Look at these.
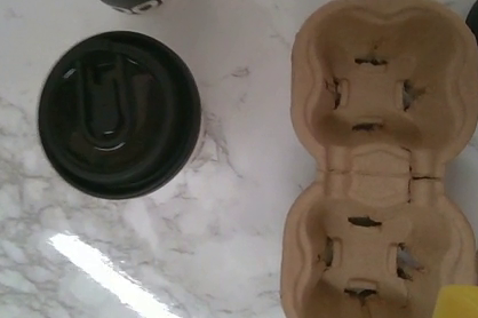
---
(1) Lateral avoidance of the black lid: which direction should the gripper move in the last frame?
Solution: right
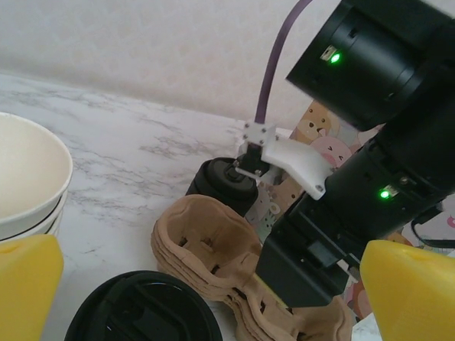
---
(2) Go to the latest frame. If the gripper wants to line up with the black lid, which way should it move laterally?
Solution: left
